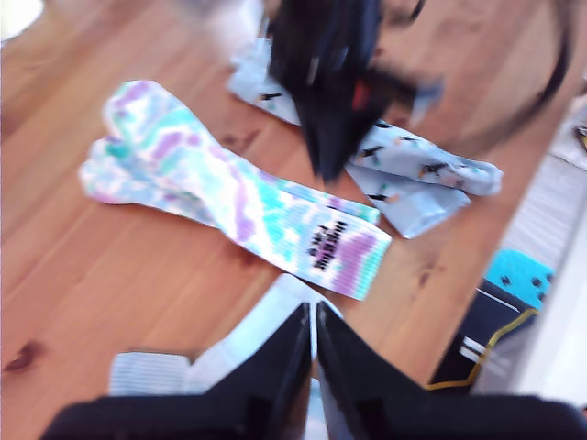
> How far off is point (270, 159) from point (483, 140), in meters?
Roughly 0.231 m.
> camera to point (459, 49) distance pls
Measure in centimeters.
49.8 cm or so.
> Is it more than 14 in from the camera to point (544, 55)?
Yes
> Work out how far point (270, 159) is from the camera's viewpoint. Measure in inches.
Approximately 17.7 in.
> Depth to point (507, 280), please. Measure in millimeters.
Somewhere near 1131 mm.
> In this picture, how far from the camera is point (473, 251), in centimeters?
About 40.4 cm.
